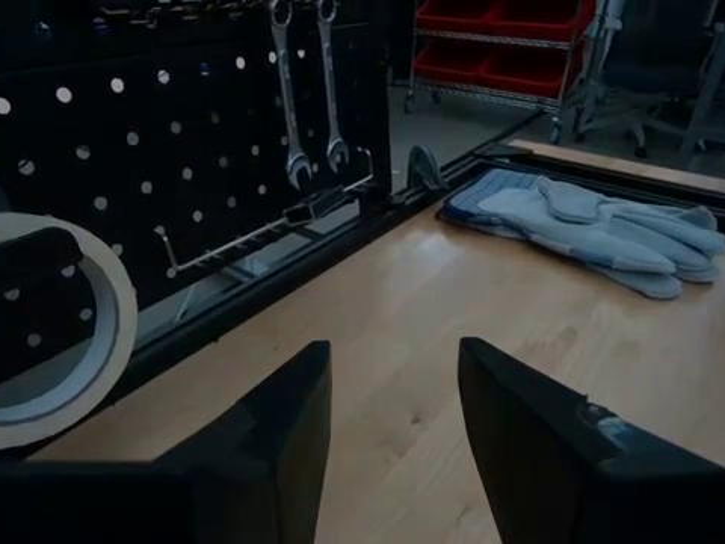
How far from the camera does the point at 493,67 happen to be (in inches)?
130.80

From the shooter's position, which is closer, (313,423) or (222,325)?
(313,423)

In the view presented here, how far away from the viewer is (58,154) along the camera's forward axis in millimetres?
270

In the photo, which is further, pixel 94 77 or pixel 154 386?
pixel 154 386

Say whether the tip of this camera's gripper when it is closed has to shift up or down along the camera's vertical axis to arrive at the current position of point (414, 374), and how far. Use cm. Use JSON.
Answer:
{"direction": "down", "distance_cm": 5.1}

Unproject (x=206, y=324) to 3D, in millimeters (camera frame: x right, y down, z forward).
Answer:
(-118, 40, 366)

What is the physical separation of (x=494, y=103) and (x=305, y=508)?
4004 millimetres

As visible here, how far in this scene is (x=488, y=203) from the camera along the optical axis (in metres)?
0.533

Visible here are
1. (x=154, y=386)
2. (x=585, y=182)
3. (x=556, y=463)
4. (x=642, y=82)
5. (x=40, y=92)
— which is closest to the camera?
(x=556, y=463)

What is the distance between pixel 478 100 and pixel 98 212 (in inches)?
152.76

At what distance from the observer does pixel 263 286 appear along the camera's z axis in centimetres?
41.0

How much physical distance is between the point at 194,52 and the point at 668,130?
3379mm

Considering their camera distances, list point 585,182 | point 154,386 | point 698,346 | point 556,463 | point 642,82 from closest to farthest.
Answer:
1. point 556,463
2. point 154,386
3. point 698,346
4. point 585,182
5. point 642,82

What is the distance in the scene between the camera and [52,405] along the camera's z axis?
8.55 inches

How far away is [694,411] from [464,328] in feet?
0.515

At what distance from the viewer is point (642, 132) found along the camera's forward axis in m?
3.063

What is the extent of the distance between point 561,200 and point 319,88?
27.5 cm

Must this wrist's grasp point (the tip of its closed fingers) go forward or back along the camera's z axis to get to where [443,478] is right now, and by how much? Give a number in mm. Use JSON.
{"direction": "forward", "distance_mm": 163}

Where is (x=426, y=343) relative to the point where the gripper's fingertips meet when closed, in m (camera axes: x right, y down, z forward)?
(0.041, 0.034, 0.260)

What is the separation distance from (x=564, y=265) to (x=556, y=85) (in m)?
3.028

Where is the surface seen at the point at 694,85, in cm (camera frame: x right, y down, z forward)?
(184.9, -104.0, 276.9)

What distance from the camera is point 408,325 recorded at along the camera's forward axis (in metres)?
0.389

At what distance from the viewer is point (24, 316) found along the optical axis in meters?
0.275

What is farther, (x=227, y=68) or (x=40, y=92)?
(x=227, y=68)

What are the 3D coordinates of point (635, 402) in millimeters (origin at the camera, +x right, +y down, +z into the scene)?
(178, 86, 322)

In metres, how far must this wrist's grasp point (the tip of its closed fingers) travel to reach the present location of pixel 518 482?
0.040

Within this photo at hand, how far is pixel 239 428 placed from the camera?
65 millimetres
